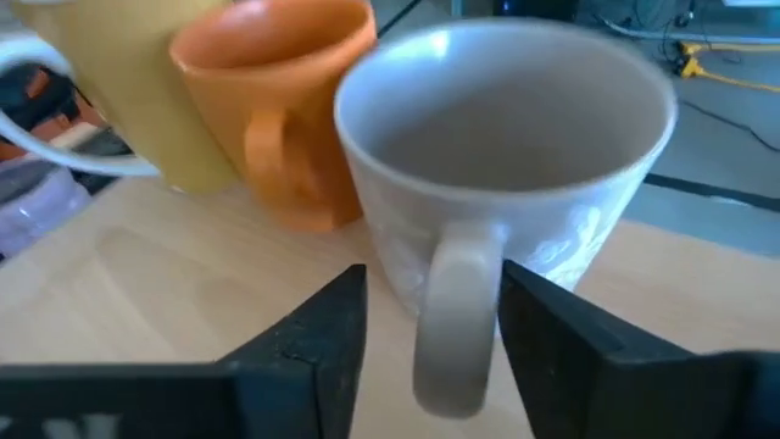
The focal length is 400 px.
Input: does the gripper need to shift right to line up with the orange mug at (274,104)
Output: Nope
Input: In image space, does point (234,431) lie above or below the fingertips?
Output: Below
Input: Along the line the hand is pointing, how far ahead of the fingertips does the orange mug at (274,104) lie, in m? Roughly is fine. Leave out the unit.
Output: 0.05
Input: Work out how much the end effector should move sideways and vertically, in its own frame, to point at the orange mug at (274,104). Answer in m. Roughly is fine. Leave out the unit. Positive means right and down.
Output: -0.05, -0.05
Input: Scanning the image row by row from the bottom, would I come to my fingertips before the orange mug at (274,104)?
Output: Yep
